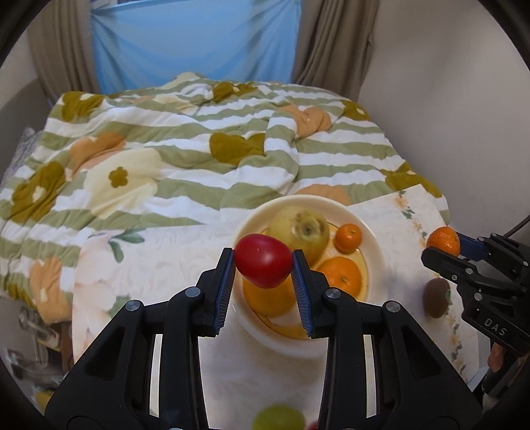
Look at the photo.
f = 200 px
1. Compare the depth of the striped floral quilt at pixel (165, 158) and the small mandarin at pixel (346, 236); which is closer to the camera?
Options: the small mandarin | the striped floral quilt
the small mandarin
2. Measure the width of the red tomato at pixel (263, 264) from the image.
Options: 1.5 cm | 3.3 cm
3.3 cm
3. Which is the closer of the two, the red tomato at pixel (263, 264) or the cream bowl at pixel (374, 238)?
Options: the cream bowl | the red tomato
the red tomato
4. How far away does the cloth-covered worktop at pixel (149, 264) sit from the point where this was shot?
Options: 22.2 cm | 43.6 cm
22.2 cm
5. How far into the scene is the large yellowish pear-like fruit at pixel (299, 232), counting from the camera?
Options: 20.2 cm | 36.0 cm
20.2 cm
